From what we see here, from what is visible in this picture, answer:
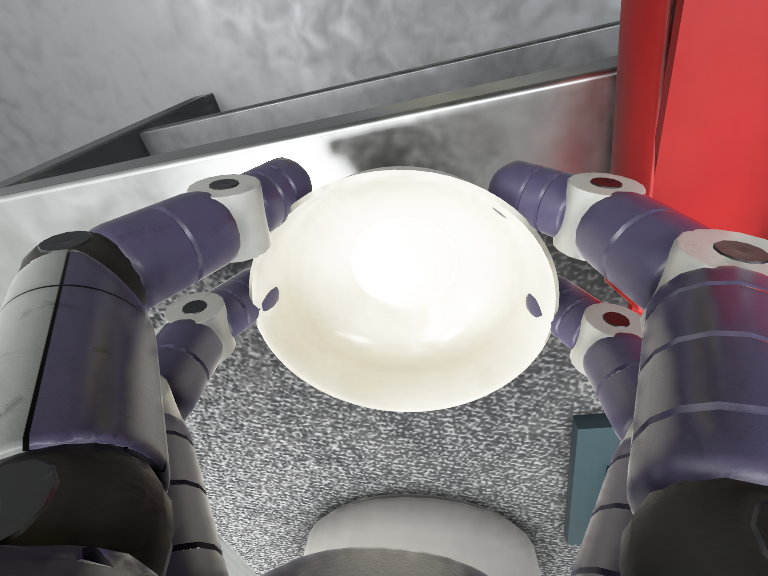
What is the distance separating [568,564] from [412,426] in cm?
38.1

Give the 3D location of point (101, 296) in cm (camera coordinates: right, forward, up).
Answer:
(-6.2, 9.0, -0.2)

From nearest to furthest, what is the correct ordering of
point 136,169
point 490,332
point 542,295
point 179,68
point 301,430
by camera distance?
point 542,295 < point 490,332 < point 136,169 < point 301,430 < point 179,68

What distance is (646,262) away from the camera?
115 millimetres

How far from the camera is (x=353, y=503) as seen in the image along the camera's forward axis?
50.9 centimetres

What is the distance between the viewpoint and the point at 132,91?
1.111m

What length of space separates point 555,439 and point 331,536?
291 millimetres

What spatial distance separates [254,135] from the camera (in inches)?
12.18

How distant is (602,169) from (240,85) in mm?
1068

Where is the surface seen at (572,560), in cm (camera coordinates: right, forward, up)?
(26.7, 57.5, -38.6)

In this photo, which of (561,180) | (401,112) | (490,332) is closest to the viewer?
(561,180)

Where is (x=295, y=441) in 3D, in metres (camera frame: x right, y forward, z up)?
(-0.099, 0.455, -0.172)

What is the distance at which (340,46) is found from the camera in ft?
3.325

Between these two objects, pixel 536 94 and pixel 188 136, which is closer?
pixel 536 94

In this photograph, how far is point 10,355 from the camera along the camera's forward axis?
71 mm

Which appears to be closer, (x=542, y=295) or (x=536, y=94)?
(x=542, y=295)

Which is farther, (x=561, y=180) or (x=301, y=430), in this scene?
(x=301, y=430)

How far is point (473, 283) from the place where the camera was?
9.36 inches

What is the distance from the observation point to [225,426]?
0.448 meters

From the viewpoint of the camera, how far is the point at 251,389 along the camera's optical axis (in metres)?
0.408

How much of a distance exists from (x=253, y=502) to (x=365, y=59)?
0.998 metres

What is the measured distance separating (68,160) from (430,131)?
0.657m

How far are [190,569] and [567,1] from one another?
1196 mm
